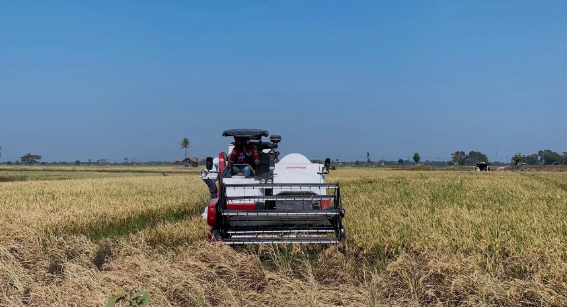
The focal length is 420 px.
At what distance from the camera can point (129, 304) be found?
161cm

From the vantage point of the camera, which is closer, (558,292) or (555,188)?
(558,292)

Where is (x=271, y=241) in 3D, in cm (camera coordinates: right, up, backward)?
(-16, -121, -582)

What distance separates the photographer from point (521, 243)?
5.64 metres

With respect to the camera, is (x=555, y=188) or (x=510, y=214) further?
(x=555, y=188)

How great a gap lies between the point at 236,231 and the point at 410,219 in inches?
129

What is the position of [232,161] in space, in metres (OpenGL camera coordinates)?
(-1.09, -0.16, -9.01)

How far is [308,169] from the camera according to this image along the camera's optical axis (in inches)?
321

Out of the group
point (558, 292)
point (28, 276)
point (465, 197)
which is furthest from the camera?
point (465, 197)

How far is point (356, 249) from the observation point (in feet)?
20.9

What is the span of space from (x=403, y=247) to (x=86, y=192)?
11697mm

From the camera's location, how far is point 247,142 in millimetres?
9100

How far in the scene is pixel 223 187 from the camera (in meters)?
6.25

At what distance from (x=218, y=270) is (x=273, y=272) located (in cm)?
80

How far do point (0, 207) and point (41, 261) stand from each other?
5.32 metres

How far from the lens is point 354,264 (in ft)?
18.0

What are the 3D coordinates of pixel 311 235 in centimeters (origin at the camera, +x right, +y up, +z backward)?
(41, -118, -607)

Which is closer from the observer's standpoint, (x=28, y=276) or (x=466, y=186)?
(x=28, y=276)

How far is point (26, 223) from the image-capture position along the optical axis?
27.3ft

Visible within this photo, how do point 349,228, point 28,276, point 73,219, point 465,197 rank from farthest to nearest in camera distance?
point 465,197 → point 73,219 → point 349,228 → point 28,276

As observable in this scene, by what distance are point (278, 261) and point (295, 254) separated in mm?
515

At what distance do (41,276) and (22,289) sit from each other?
792 mm

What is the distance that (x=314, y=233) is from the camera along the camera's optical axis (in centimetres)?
622
